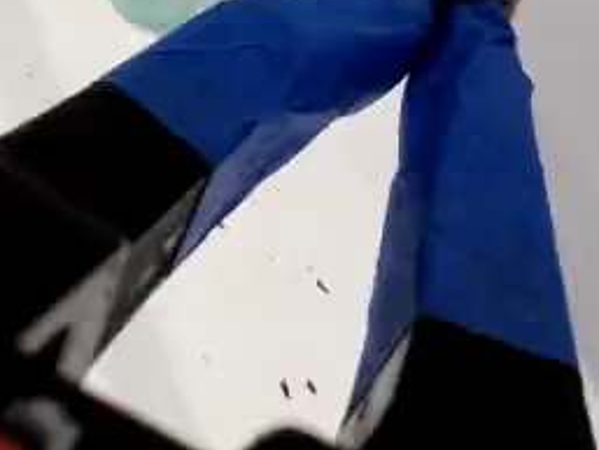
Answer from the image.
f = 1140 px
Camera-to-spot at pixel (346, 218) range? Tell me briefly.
Roughly 0.203m.
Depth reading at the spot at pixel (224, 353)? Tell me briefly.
0.241m, roughly.
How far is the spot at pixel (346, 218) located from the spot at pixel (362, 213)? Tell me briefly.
roughly 0.004m
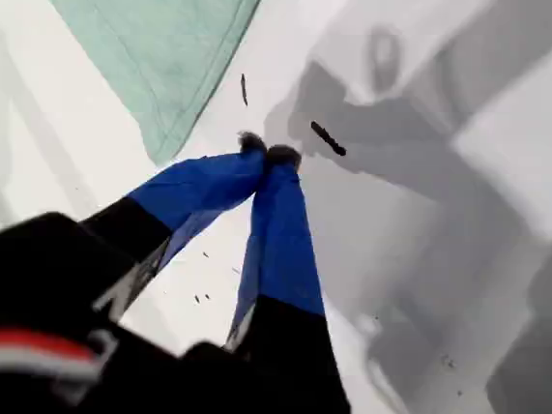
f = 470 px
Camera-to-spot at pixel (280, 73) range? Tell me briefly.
Roughly 0.160m.
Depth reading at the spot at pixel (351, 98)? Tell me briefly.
0.143m, roughly.
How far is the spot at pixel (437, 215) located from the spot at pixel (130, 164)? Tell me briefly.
roughly 0.157m
